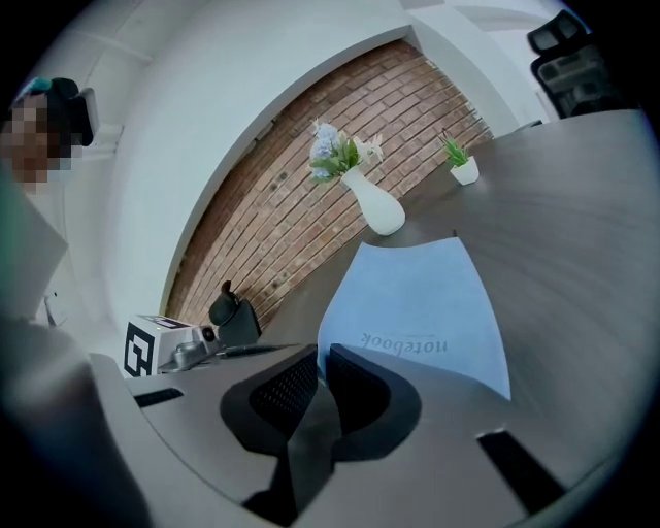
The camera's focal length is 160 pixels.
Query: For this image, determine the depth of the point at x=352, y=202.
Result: 65.3 cm
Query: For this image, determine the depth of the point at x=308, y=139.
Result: 56.9 cm
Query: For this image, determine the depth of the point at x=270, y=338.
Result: 46.4 cm
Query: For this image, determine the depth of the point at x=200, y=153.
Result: 48.7 cm
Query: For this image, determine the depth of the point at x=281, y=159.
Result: 60.8 cm
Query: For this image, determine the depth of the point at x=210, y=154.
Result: 49.1 cm
